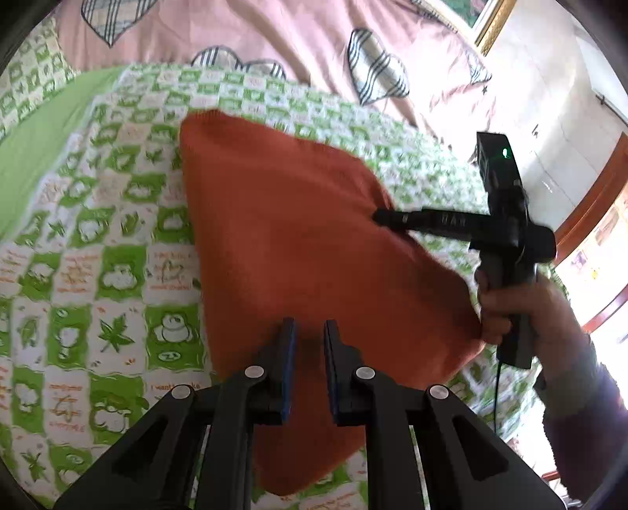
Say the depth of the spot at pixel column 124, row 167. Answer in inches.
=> 7.4in
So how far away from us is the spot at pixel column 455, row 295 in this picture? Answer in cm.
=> 19.0cm
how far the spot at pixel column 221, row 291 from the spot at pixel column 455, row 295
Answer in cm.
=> 19.4cm
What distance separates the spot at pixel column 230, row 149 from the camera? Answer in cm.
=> 21.1cm
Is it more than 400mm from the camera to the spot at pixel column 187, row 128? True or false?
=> False
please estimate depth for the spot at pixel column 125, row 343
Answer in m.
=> 0.116m
